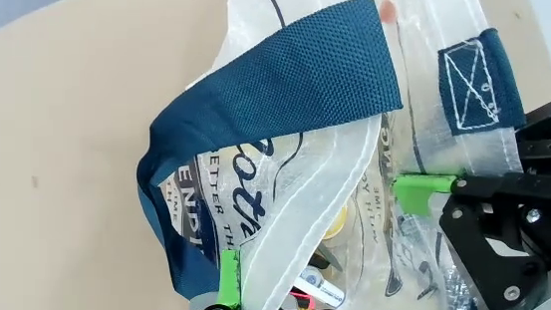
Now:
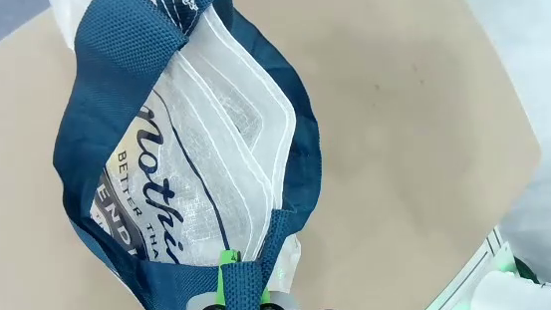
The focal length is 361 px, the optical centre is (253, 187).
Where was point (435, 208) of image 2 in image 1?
hidden
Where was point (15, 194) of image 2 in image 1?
[98, 142]
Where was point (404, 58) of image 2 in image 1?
hidden
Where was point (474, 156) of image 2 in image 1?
hidden
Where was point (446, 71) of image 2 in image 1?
hidden
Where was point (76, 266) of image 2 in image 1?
[143, 231]
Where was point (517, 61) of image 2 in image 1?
out of view
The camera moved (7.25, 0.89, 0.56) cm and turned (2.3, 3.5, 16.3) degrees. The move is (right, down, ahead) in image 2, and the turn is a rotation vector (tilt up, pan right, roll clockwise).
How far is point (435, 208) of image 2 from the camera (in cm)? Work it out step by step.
In image 1: hidden, so can't triangulate
Depth by eye ≈ 45.5 cm
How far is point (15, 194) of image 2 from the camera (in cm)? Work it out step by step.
In image 1: (98, 142)
Lens distortion: too large to triangulate
Depth by eye ≈ 33.4 cm
